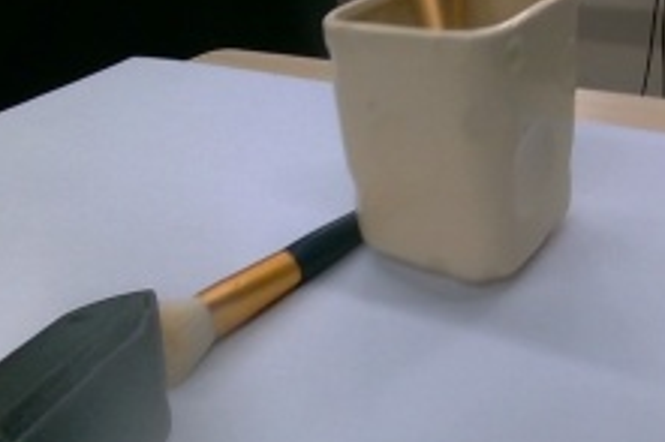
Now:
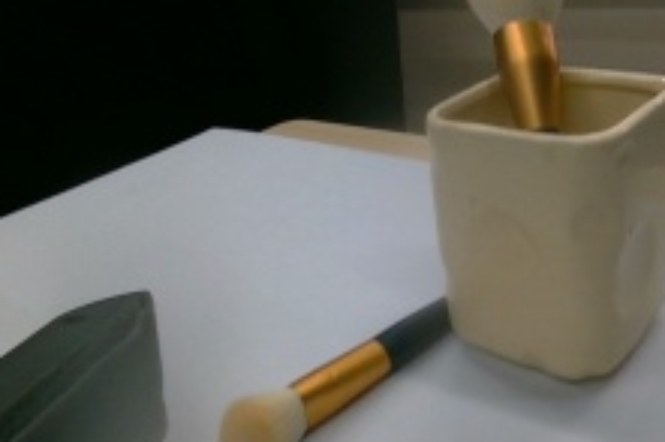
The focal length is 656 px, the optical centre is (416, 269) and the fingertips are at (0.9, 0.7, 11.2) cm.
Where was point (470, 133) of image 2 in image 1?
[365, 33]
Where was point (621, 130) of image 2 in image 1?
[511, 26]
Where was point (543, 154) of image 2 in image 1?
[434, 51]
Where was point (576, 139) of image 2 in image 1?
[465, 35]
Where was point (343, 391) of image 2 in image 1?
[252, 300]
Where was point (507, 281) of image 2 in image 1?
[408, 185]
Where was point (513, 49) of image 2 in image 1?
out of view
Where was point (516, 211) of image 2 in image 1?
[412, 113]
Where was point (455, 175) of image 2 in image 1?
[353, 79]
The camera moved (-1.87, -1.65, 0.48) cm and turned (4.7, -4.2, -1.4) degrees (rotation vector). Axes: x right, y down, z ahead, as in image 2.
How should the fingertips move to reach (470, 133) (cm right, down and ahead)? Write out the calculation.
Same point in image 1: (365, 33)
Lens distortion: small
Without the rotation = (365, 33) rotated by (-4.7, 4.2, 1.4) degrees = (419, 92)
Parallax in x = 419 - 470 = -51 px
Pixels from centre = 419 - 416 = 3 px
Depth = (focal length × move right - pixels from centre × move ahead) / parallax = (656 × (-1.87) - 3 × 0.48) / (-51) = (-1226.72 - 1.44) / (-51) = -1228.16 / (-51) = 24.1 cm
Right of the camera = (x - centre x) × depth / focal length = (470 - 416) × 24.1 / 656 = 2.0 cm
Down from the camera = (y - centre y) × depth / focal length = (133 - 269) × 24.1 / 656 = -5.0 cm
Offset = (right, down, depth) - fingertips = (2.0, -5.0, 24.1) - (0.9, 0.7, 11.2) = (1.1, -5.7, 12.9) cm
Between the fingers? no
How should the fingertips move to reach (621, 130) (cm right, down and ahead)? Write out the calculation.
Same point in image 1: (511, 26)
Lens distortion: small
Without the rotation = (511, 26) rotated by (-4.7, 4.2, 1.4) degrees = (563, 86)
Parallax in x = 563 - 621 = -58 px
Pixels from centre = 563 - 416 = 147 px
Depth = (focal length × move right - pixels from centre × move ahead) / parallax = (656 × (-1.87) - 147 × 0.48) / (-58) = (-1226.72 - 70.56) / (-58) = -1297.28 / (-58) = 22.4 cm
Right of the camera = (x - centre x) × depth / focal length = (621 - 416) × 22.4 / 656 = 7.0 cm
Down from the camera = (y - centre y) × depth / focal length = (130 - 269) × 22.4 / 656 = -4.7 cm
Offset = (right, down, depth) - fingertips = (7.0, -4.7, 22.4) - (0.9, 0.7, 11.2) = (6.1, -5.4, 11.2) cm
Between the fingers? no
